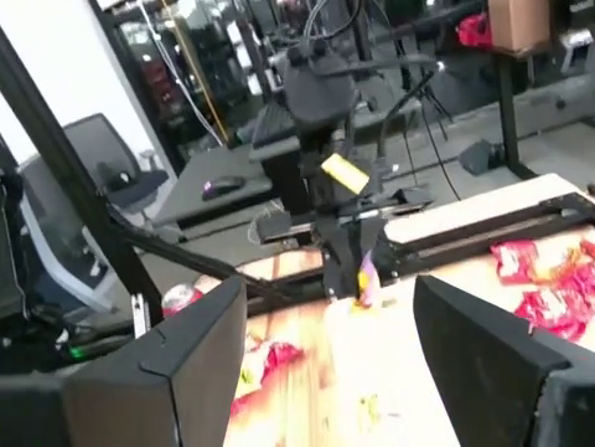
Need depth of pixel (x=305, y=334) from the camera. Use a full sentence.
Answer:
Relative to the camera, pixel (x=305, y=334) sits at a depth of 62.3 cm.
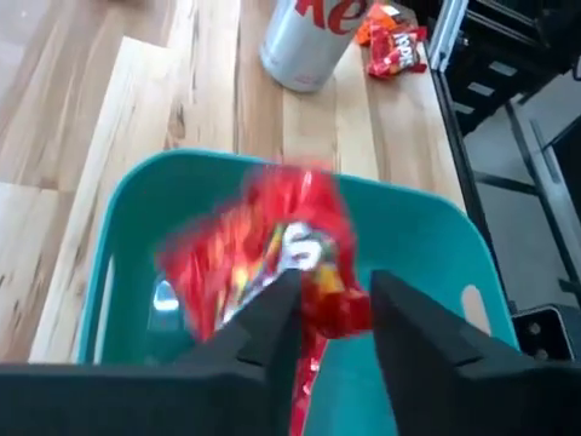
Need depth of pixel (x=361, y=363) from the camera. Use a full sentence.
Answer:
Relative to the camera, pixel (x=361, y=363) sits at a depth of 25.2 cm.
